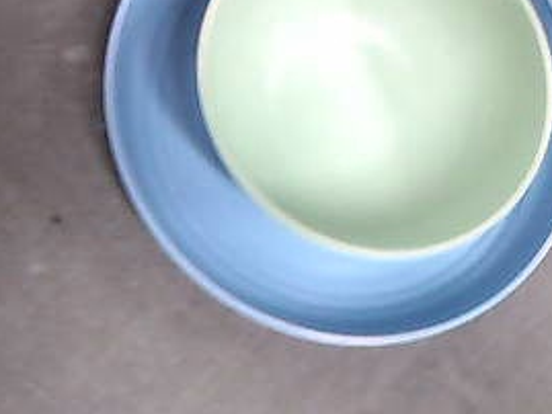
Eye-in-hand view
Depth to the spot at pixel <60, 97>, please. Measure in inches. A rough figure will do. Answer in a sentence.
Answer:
That's 15 inches.
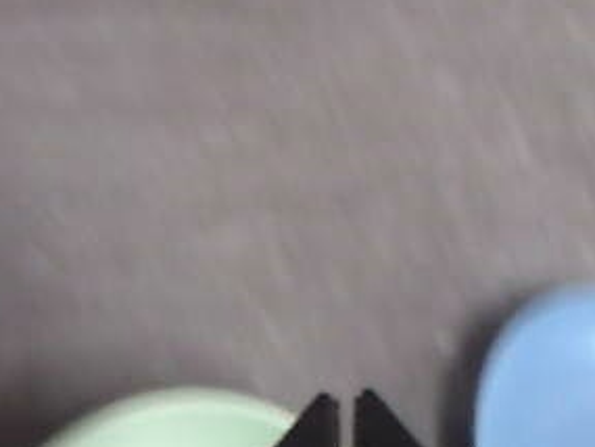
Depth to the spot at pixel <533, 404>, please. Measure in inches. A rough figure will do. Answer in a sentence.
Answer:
That's 17 inches.
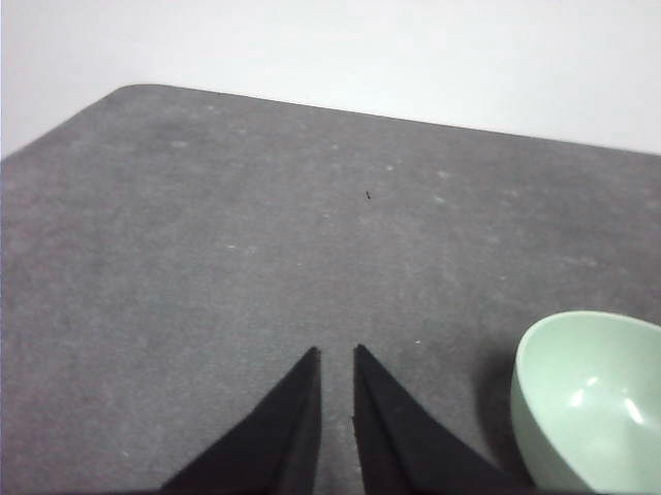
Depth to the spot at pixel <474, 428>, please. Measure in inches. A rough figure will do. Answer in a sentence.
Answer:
That's 10 inches.
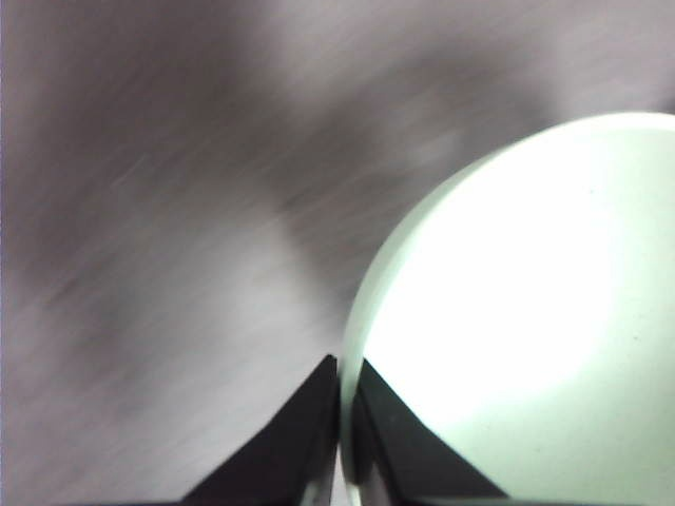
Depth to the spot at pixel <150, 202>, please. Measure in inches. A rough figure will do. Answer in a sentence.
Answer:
That's 7 inches.
